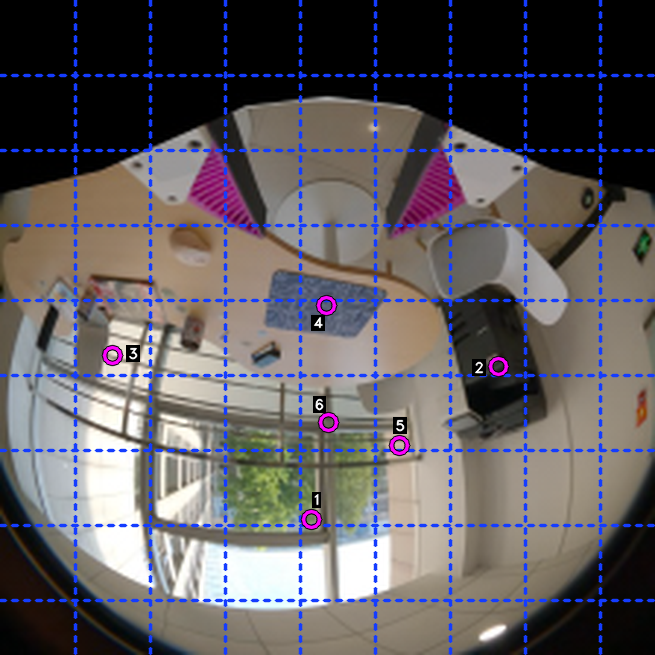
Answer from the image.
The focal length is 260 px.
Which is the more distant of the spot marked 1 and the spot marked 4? The spot marked 1 is further.
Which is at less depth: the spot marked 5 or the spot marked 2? The spot marked 2 is closest.
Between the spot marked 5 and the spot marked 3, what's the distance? About 2.86 m apart.
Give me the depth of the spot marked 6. 2.19 m from the camera.
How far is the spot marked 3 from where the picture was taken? Looks like 1.62 m.
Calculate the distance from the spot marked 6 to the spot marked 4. I'd say 1.74 m.
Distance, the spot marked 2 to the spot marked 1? Just about 1.85 m.
